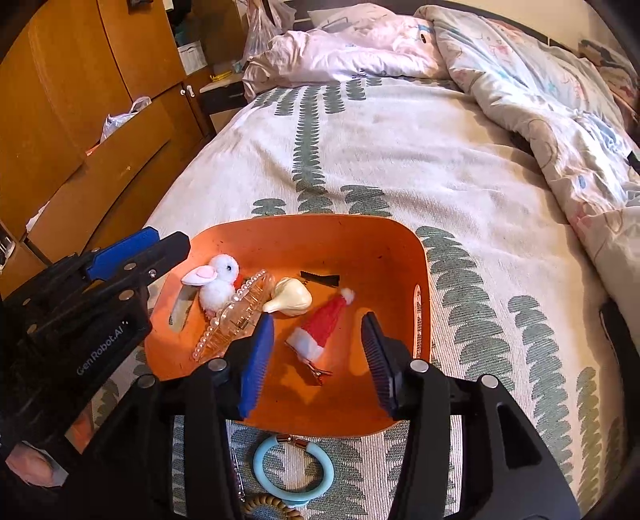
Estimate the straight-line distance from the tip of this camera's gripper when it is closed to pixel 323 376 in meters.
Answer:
0.074

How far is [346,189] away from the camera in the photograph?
284 millimetres

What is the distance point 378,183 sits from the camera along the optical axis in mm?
294

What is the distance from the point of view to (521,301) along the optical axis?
0.546 feet

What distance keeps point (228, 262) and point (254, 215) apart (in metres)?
0.109

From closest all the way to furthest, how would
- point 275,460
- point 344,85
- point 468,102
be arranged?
point 275,460 → point 468,102 → point 344,85

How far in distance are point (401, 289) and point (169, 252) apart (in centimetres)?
17.1

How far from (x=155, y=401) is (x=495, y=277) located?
25.2 cm

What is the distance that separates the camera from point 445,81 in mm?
562

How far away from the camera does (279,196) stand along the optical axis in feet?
1.072

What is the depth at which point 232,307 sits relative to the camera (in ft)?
0.654

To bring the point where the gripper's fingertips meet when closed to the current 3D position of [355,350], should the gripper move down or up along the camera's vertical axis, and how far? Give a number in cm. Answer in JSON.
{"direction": "down", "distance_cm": 3.7}

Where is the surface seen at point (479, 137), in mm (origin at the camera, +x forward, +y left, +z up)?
(352, -309, 226)

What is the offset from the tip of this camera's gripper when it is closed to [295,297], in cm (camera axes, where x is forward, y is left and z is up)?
(6.5, 1.7, 0.4)

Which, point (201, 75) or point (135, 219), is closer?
point (135, 219)

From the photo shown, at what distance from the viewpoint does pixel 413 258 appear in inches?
6.36

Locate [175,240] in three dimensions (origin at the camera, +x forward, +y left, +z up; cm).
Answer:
(12.8, 8.1, 1.0)

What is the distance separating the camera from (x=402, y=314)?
0.187 m

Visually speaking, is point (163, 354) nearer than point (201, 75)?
Yes

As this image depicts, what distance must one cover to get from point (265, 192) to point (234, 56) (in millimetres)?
1563

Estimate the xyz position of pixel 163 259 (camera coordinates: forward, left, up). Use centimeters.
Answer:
(11.6, 8.3, -0.1)

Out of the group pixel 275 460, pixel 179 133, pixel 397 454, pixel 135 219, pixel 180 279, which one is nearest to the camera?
pixel 397 454

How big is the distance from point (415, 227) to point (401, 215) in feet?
0.074

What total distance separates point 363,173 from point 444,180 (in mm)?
112

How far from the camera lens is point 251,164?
38.1 cm

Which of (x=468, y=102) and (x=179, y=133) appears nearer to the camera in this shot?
(x=468, y=102)

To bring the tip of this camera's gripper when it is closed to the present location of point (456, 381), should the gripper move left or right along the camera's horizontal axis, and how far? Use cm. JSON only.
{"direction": "right", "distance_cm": 4.9}
